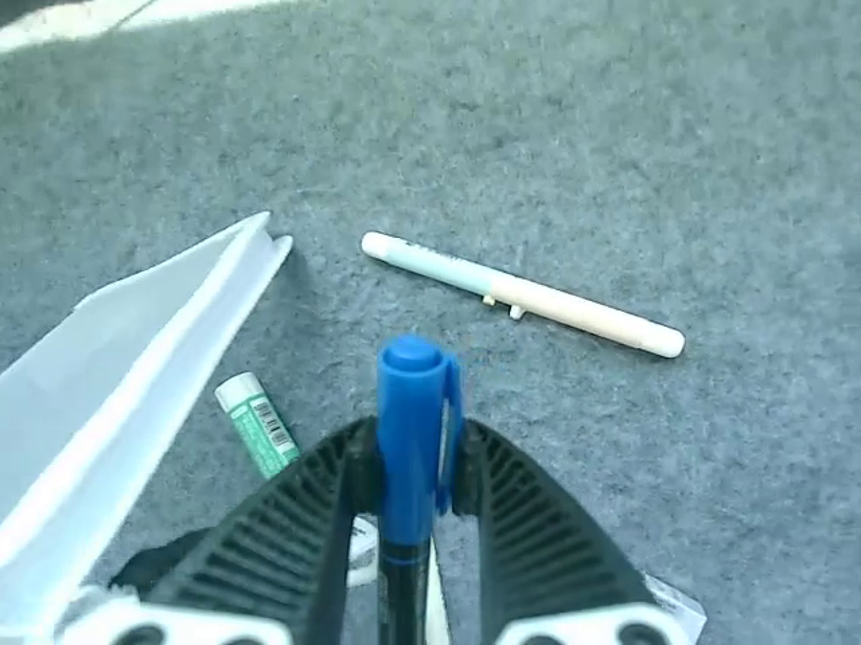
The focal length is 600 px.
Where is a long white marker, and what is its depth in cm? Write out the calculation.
Location: (616, 325)
Edges: (362, 247), (679, 351)
Size in the image = sqrt((679 - 362)^2 + (351 - 247)^2) = 334 px
True size ≈ 14.1 cm
Depth = focal length * true size / size in the image = 600 * 14.1 / 334 = 25.3 cm
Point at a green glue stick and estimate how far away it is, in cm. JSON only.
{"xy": [271, 444], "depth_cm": 27.1}
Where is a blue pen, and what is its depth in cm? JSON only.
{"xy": [417, 376], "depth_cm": 11.0}
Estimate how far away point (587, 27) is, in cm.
25.6
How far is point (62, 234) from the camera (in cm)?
33.1
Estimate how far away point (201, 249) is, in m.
0.298
